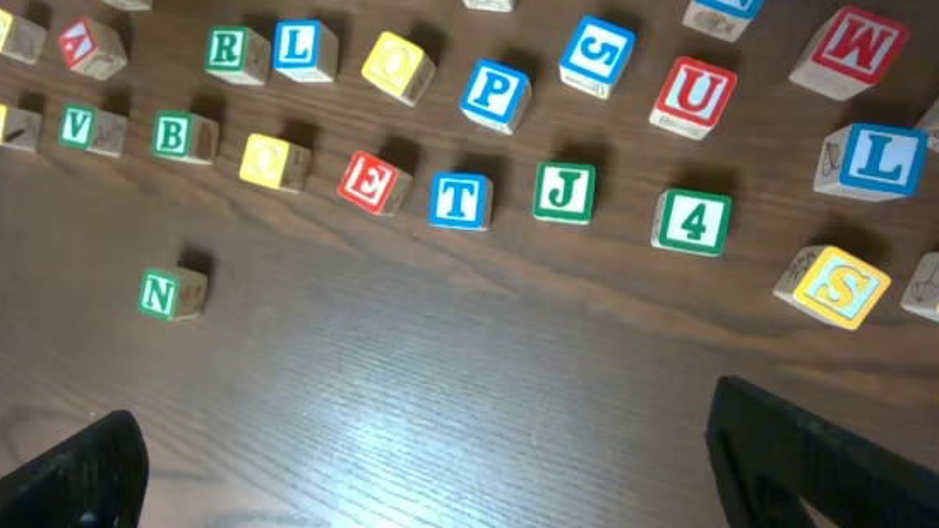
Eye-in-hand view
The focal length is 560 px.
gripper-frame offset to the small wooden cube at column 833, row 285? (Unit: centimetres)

Right 19.9 cm, then down 5.7 cm, then forward 15.5 cm

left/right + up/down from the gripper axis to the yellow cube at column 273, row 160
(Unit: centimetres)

Left 8.5 cm, then down 2.9 cm

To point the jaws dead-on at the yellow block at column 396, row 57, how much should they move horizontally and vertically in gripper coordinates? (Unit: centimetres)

Left 0.8 cm, then up 3.2 cm

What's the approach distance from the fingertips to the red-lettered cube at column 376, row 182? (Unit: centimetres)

Roughly 23.9 cm

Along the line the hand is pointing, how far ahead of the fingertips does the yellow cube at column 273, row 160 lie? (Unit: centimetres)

Roughly 26.4 cm

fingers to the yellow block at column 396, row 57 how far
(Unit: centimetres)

Roughly 27.0 cm

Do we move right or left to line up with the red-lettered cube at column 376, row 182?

Left

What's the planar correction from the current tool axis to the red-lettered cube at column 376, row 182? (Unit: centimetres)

Left 2.0 cm, then down 3.5 cm

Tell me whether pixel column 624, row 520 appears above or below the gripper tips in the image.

Below

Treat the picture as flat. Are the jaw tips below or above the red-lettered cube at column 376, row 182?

Below

